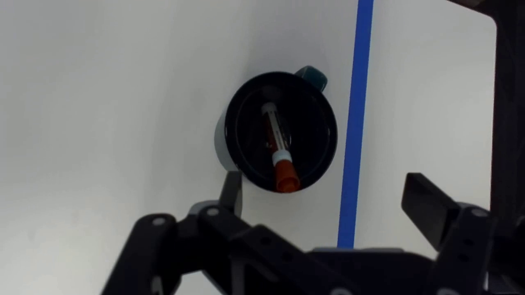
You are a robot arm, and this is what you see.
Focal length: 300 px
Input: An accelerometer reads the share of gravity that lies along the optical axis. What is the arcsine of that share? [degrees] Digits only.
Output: 72
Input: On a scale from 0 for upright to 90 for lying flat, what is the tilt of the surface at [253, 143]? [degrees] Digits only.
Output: 87
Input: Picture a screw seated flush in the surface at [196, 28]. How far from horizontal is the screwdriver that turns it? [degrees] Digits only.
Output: 90
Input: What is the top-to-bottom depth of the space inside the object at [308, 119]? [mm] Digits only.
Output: 77
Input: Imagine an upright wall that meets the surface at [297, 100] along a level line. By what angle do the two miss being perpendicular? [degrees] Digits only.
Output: 82
